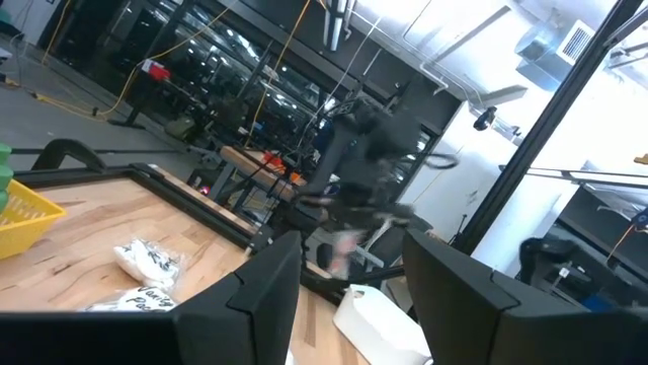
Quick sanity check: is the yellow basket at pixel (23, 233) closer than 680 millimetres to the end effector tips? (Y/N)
Y
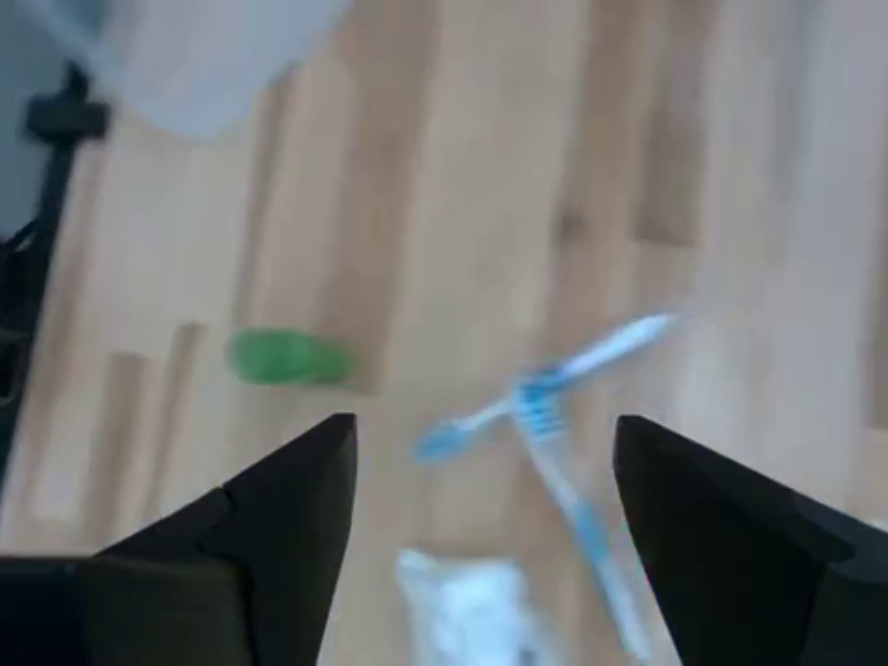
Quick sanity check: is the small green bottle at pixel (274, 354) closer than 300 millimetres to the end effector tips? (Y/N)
Y
